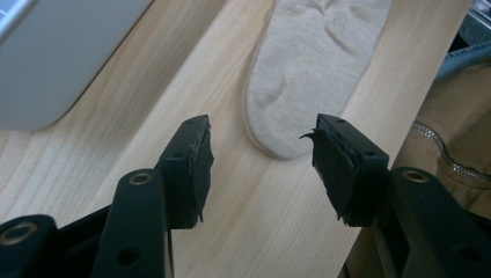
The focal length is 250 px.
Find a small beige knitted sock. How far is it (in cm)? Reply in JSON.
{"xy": [314, 50], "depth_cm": 19.6}
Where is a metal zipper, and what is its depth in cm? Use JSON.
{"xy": [419, 127], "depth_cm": 20.6}
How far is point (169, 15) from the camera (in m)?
0.187
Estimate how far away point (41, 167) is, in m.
0.164
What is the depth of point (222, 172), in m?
0.178
